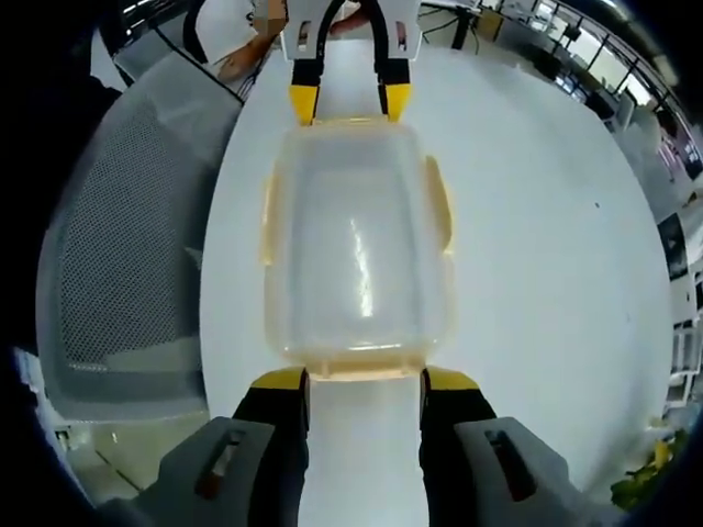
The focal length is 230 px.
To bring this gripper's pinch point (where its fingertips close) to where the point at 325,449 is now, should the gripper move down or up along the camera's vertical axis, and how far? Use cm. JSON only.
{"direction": "down", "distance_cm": 10.7}

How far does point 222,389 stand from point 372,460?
0.154m

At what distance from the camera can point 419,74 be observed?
30.5cm

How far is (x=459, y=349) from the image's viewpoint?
0.184 metres

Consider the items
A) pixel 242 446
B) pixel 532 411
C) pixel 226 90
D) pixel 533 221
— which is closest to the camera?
pixel 242 446

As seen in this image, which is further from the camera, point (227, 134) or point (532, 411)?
point (227, 134)

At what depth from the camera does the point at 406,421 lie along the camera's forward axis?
0.167 meters

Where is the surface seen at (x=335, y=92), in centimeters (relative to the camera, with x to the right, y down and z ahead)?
(-3.6, -26.1, 27.7)

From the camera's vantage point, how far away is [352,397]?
6.80 inches

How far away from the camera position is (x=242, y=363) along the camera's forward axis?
7.00 inches

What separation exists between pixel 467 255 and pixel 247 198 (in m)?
0.235

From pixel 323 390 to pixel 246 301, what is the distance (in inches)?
4.12

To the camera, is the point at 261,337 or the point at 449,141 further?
the point at 449,141

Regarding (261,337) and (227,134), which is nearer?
(261,337)

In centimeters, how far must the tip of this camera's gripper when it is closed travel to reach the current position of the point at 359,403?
7.5

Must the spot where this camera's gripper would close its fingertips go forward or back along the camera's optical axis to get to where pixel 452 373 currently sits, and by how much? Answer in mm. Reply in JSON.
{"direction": "back", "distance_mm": 34}

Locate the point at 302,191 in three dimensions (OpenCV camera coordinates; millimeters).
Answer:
(-54, -71, 207)

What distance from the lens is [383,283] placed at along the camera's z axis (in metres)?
0.181

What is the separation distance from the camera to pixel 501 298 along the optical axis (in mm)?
197

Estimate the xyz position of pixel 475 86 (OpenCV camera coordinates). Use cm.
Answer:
(22.4, -35.1, 30.7)

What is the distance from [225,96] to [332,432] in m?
0.466

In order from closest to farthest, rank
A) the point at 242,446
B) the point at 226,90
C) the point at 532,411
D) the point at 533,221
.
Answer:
1. the point at 242,446
2. the point at 532,411
3. the point at 533,221
4. the point at 226,90

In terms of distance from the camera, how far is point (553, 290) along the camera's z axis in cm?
19.9

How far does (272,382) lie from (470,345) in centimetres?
17.1

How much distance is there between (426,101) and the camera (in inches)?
10.87

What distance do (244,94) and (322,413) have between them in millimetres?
475

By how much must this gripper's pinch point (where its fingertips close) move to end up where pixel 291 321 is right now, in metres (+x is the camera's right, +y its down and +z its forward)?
(-0.065, -0.012, 0.047)
